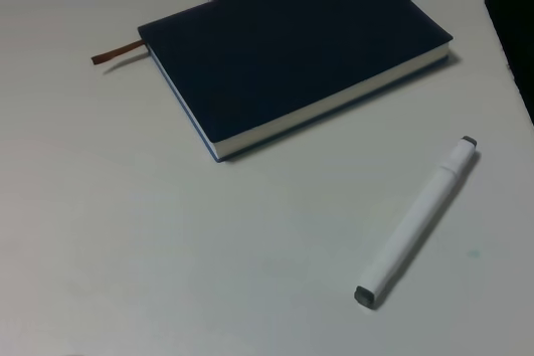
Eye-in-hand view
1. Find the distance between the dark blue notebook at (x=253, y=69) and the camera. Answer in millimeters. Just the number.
487
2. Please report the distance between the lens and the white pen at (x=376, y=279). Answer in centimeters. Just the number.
39.4
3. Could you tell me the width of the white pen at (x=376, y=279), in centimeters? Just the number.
1.7
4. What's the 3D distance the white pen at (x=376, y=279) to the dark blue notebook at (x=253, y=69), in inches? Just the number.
8.1
